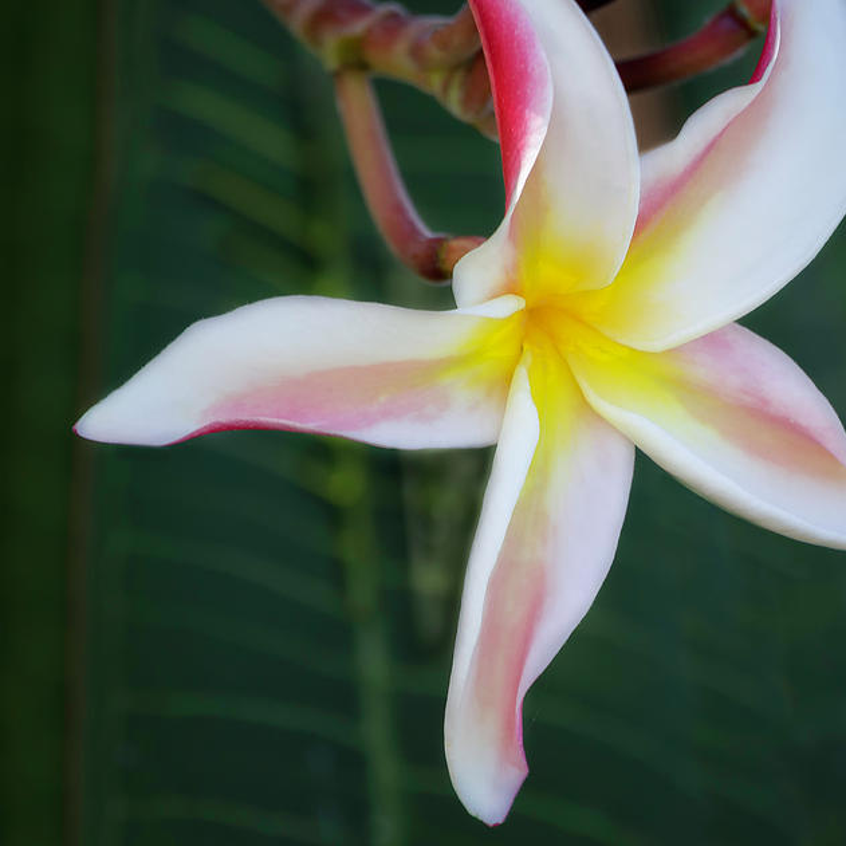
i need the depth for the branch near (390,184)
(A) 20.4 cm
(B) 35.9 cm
(A) 20.4 cm
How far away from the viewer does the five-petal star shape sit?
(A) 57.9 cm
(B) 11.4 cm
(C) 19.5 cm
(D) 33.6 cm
(C) 19.5 cm
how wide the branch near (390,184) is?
0.4 cm
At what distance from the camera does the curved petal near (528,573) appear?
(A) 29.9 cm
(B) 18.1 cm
(B) 18.1 cm
